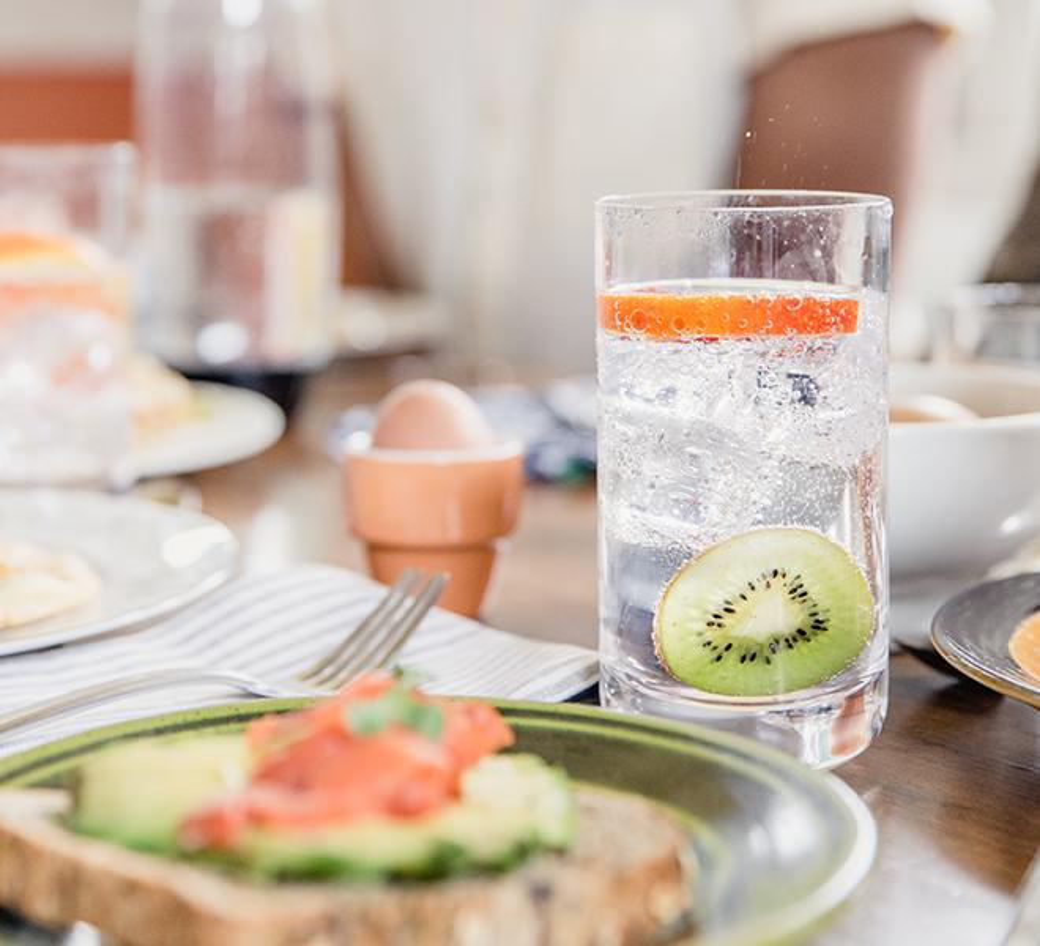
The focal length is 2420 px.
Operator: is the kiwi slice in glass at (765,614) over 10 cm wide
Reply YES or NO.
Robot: NO
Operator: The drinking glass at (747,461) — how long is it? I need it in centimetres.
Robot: around 13.1 cm
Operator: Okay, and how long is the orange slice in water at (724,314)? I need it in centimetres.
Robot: around 6.1 cm
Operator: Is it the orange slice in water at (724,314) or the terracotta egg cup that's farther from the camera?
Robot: the terracotta egg cup
